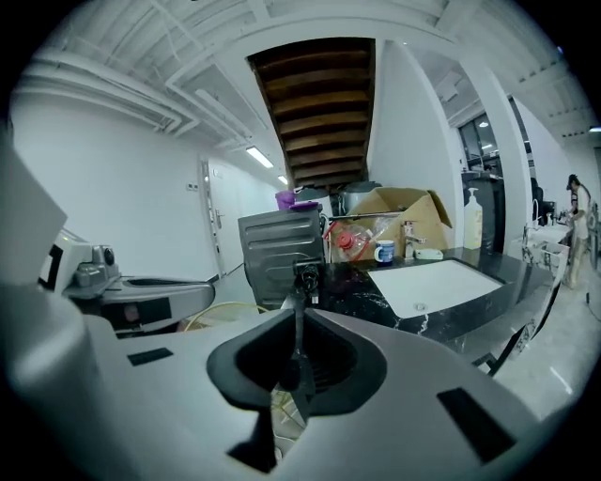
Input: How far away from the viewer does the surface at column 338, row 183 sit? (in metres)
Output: 2.392 metres
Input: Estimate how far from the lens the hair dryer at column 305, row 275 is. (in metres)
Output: 0.471 metres
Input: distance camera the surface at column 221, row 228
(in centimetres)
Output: 231.5 centimetres
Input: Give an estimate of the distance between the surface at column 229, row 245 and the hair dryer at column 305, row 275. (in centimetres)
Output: 243.1 centimetres
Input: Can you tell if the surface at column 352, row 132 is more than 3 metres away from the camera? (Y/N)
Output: N
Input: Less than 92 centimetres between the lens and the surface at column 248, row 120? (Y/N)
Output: N
